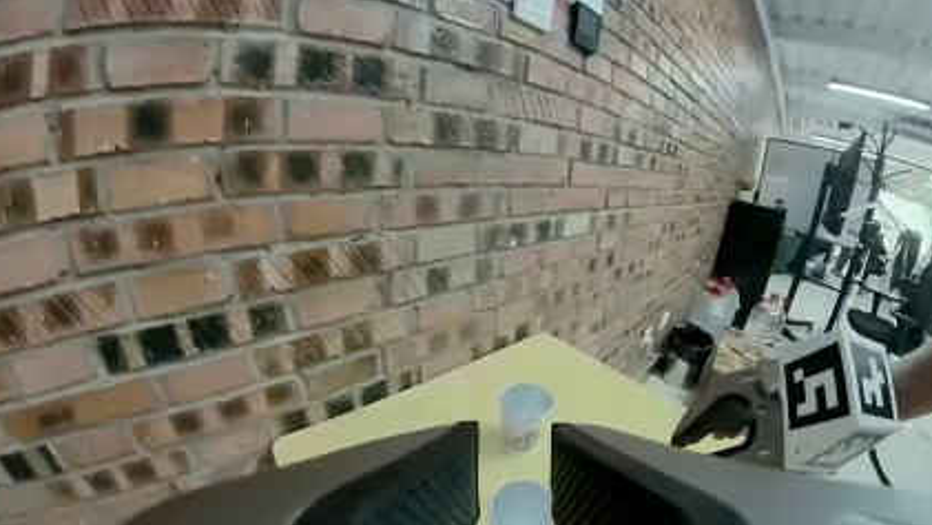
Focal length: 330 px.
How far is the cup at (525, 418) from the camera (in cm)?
47.4
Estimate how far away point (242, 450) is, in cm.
36.8
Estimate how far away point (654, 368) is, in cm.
184.2
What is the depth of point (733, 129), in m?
1.772
